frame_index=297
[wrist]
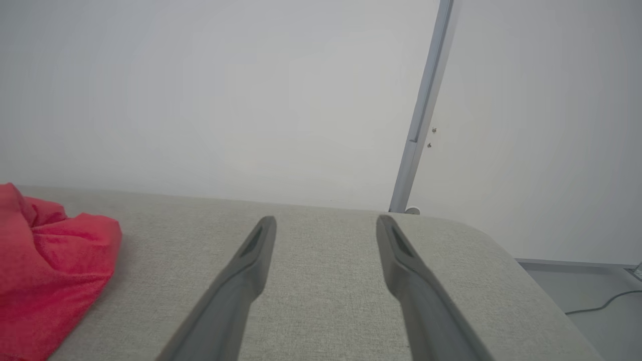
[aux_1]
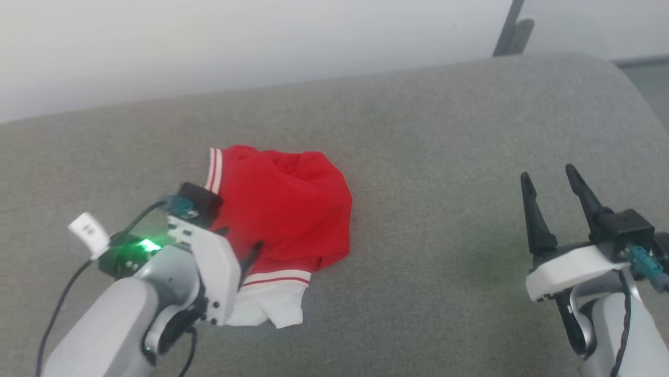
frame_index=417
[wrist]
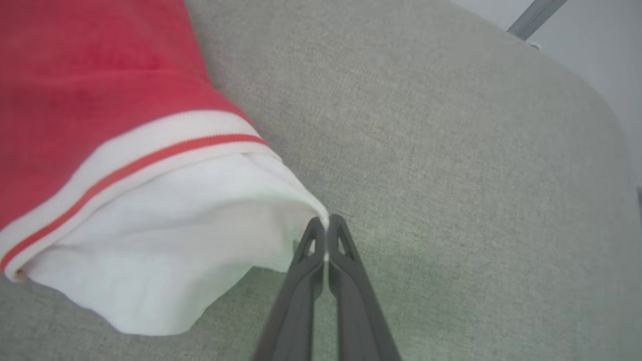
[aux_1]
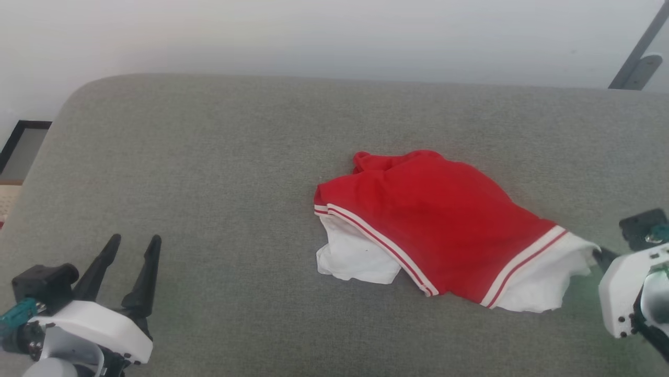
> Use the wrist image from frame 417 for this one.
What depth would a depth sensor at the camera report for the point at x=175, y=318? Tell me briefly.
The point at x=175, y=318 sits about 0.108 m away.
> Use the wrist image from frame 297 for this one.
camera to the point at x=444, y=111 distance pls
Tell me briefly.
Depth: 0.595 m.
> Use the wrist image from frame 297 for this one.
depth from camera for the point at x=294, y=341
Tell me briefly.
About 0.223 m from the camera.
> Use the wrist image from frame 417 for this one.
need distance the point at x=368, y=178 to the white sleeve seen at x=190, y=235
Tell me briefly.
approx 0.103 m
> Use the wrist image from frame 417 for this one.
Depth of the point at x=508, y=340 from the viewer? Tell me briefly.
About 0.149 m.
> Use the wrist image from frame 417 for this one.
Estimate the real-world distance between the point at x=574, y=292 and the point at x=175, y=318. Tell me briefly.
Around 0.257 m.
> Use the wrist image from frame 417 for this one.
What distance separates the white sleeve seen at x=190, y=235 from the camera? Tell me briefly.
Close to 0.111 m.
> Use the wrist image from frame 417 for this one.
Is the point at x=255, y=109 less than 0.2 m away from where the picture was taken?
yes
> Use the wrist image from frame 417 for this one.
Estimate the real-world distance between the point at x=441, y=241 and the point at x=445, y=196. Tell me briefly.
I'd say 0.031 m.
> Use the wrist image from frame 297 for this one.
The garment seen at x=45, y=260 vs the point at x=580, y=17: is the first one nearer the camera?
yes
